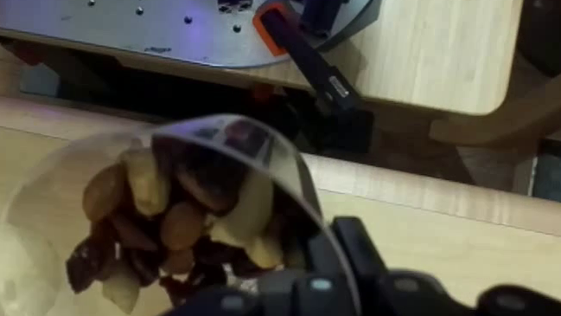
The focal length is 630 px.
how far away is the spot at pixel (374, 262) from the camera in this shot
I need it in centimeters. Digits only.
14.5
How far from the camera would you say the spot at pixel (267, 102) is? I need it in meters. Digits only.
0.594
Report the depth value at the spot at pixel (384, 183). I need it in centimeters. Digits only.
48.7
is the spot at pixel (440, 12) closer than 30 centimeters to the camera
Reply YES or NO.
NO
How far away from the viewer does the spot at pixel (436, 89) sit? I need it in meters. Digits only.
0.531
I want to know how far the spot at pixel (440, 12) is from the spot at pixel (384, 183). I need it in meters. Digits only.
0.152
